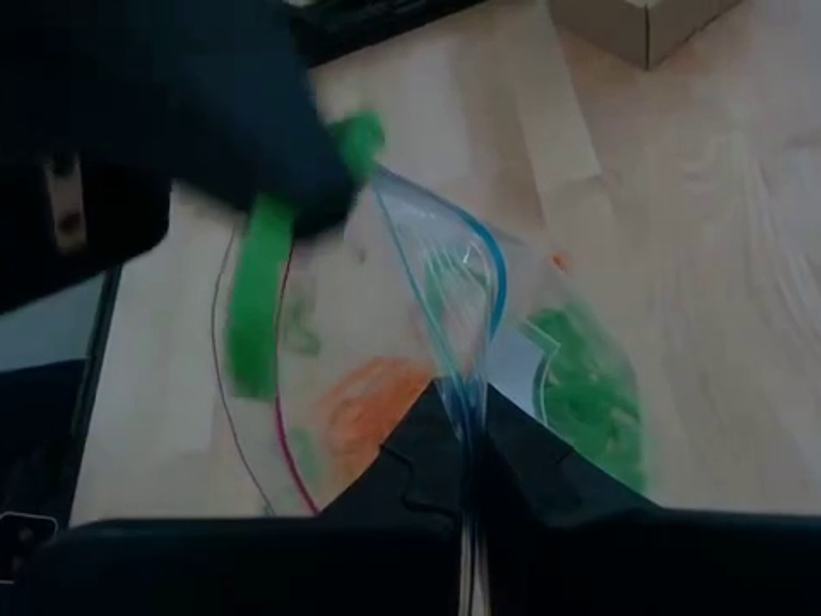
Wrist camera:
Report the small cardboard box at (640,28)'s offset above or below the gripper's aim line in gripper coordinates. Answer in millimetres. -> Move the gripper 104 mm up.
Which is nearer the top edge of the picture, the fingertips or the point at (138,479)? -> The fingertips are closer to the top edge than the point at (138,479).
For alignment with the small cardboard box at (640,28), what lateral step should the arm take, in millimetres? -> 150 mm right.
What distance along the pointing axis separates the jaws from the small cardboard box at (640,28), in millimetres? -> That'd be 318 mm.
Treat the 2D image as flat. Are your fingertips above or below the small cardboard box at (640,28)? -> The fingertips appear below the small cardboard box at (640,28) in the 2D image.
